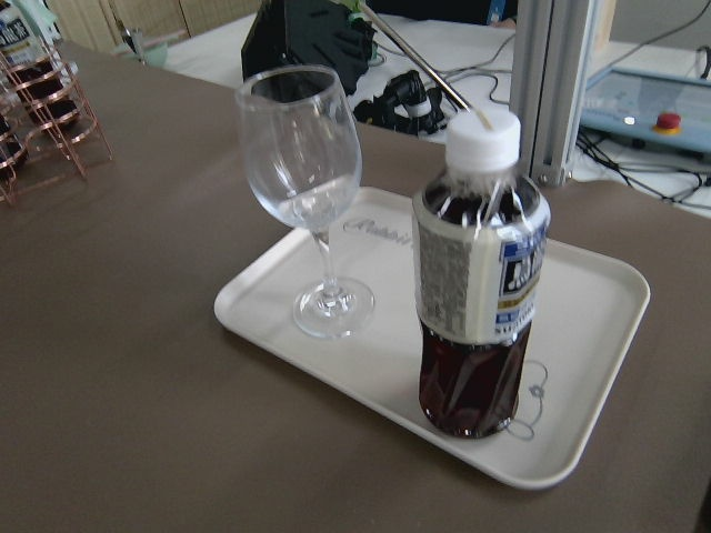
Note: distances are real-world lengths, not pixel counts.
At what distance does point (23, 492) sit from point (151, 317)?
162 millimetres

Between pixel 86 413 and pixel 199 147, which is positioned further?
pixel 199 147

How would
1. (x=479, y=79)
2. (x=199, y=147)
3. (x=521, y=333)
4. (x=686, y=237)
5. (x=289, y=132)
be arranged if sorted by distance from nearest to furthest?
(x=521, y=333)
(x=289, y=132)
(x=686, y=237)
(x=199, y=147)
(x=479, y=79)

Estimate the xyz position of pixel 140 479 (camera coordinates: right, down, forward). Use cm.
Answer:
(-14.4, 14.3, 34.2)

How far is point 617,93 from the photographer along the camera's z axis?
82.9 cm

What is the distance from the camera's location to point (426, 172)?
1.898ft

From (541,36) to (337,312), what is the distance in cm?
30.0

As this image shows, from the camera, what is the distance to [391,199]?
53.4 centimetres

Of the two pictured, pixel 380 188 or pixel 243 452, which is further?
pixel 380 188

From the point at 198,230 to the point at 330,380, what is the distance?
26.4 cm

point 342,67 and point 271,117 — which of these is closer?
point 271,117

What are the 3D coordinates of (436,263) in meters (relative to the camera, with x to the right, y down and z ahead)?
(0.038, -0.001, 0.245)

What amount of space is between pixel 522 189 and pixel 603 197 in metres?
0.32

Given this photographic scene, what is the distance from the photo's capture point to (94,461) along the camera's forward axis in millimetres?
356

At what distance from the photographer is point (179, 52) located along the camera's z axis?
1.34 m

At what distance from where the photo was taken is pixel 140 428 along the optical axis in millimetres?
372

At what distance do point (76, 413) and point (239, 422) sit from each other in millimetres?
131

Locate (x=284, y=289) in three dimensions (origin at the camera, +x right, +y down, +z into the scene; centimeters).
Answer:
(-6.5, 2.2, 46.1)

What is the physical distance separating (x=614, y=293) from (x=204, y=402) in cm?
33.0

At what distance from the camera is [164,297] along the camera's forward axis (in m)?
0.47

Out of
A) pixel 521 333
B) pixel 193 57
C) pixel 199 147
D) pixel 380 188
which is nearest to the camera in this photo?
pixel 521 333

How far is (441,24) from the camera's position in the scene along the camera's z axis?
1.28m

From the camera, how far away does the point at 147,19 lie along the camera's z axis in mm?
1774
